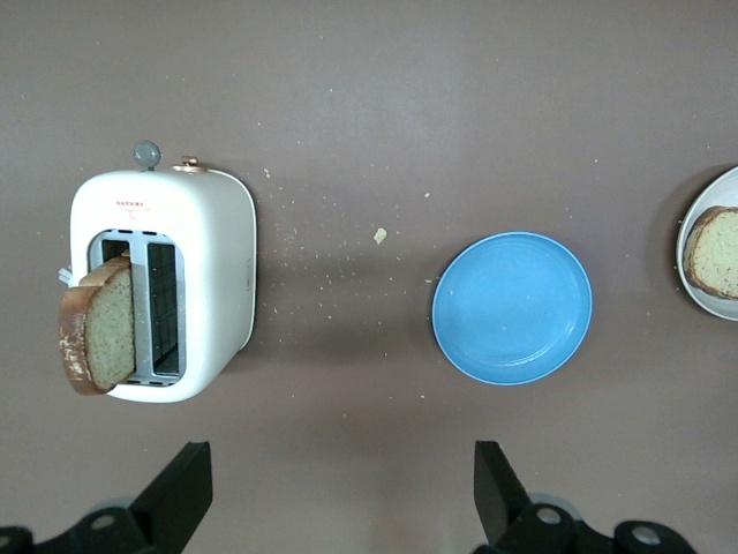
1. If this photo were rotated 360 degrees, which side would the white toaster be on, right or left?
Left
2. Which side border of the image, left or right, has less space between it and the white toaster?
Left
